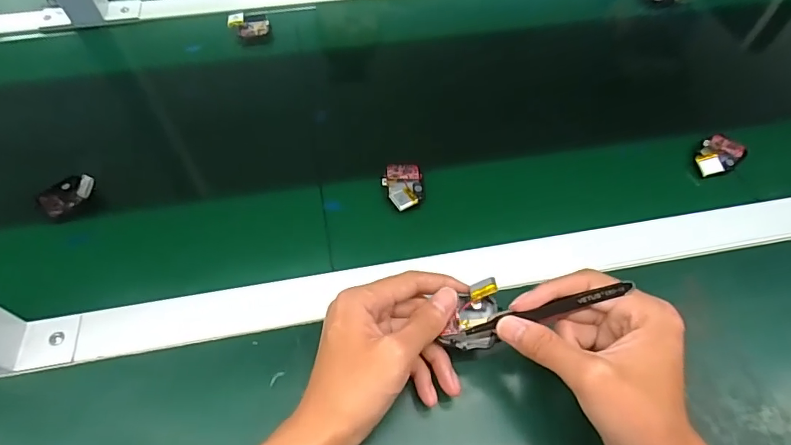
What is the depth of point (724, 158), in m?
0.458
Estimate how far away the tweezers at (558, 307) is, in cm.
29.1
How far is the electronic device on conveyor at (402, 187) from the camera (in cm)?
43.2
